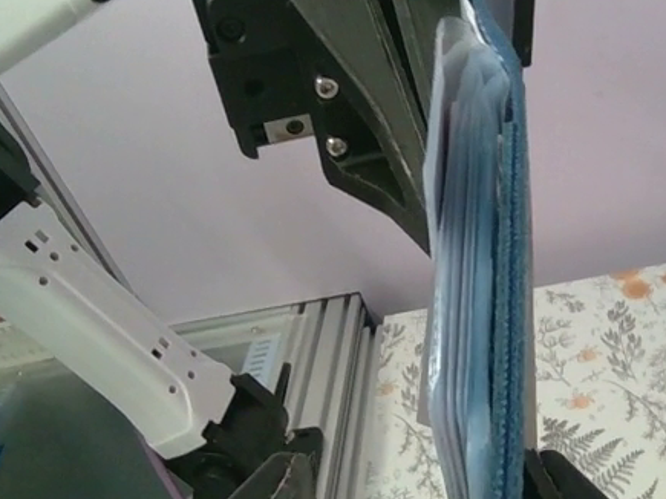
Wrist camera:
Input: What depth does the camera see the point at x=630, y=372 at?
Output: 574 millimeters
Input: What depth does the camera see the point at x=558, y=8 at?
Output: 582 millimeters
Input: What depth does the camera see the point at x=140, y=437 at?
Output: 729 millimeters
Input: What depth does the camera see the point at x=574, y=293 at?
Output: 685 millimeters
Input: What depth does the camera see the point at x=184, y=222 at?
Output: 794 millimeters
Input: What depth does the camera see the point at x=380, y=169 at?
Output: 192 millimeters
